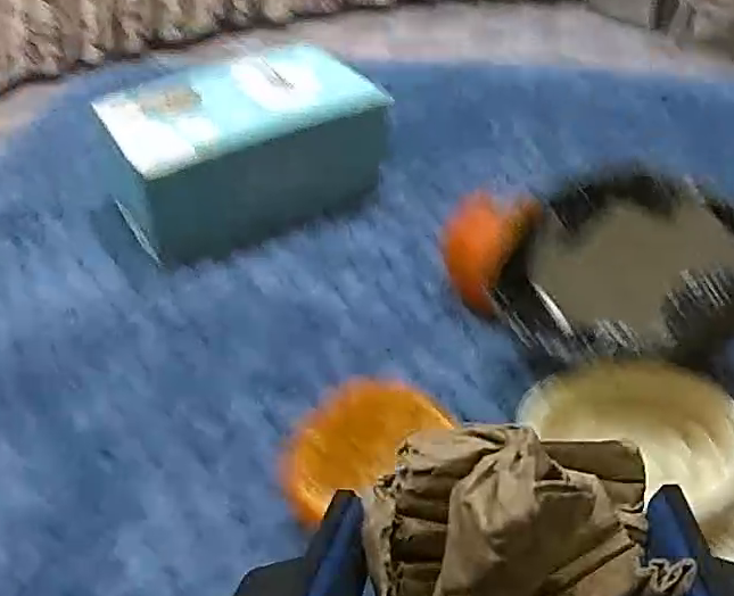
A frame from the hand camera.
> Which object lies further away from the lens, the spot at column 420, row 481 or the spot at column 307, row 155?
the spot at column 307, row 155
> Can you measure the spot at column 303, row 141 to the spot at column 484, row 41? Measure in mm.
2227 millimeters
> which is deeper the spot at column 484, row 41 or the spot at column 108, row 321
the spot at column 484, row 41
> From where the camera is, is the spot at column 340, row 8 the more distant one compared to the spot at column 84, row 223?
yes
> how far the spot at column 108, row 321 from the spot at column 340, row 8
Measure in mm.
2579 millimeters
> Along the viewing direction, how far away is the spot at column 303, row 141? Measure in mm.
281 millimeters
> Q: distance between the spot at column 307, row 155 and the spot at column 420, row 481? Measure in mm.
204 millimeters
